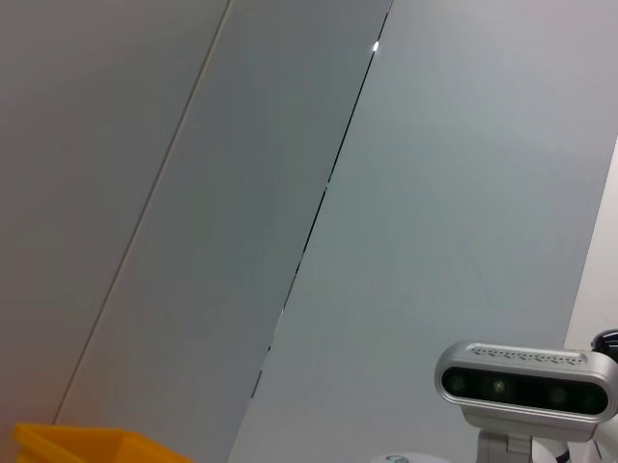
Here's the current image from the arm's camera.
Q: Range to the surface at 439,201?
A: 36.0 inches.
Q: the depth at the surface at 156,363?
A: 25.9 inches.
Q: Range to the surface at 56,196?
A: 18.7 inches.
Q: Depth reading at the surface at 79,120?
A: 18.9 inches.
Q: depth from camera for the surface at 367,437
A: 33.2 inches.
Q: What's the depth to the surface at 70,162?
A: 18.9 inches.
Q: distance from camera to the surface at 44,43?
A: 17.1 inches.
